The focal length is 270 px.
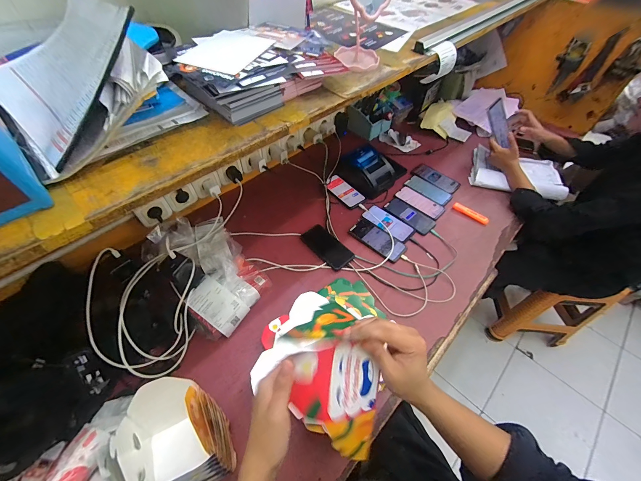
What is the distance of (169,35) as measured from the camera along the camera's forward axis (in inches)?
18.38

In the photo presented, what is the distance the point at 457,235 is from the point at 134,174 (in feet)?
2.830

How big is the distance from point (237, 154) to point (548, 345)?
1.892 metres

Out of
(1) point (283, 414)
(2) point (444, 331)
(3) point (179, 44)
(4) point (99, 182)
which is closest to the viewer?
(1) point (283, 414)

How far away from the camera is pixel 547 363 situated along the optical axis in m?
1.465

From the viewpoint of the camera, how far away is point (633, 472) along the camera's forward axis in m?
1.216

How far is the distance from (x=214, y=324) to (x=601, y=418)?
1.901 meters

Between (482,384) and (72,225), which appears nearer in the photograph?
(72,225)

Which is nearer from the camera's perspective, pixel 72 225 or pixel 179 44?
pixel 72 225

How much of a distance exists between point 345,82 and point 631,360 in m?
2.229

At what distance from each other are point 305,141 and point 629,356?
2172 millimetres

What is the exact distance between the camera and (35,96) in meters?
0.412

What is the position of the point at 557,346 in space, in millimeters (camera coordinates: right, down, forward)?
(1278, 571, 1479)

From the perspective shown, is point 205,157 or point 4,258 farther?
point 205,157

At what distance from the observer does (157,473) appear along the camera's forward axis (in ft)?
1.318

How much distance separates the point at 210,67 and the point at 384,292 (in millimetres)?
611

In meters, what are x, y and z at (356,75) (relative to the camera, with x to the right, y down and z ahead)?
(0.077, -0.352, 0.582)

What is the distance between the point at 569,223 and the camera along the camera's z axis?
0.923 meters

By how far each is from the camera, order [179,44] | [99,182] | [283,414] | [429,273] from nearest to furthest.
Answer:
[283,414] → [99,182] → [179,44] → [429,273]

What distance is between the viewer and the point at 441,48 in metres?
0.735

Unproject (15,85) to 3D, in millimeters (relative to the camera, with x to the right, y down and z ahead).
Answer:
(-471, -239, 423)

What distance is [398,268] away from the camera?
0.781 meters

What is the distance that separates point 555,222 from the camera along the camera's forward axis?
3.059 feet
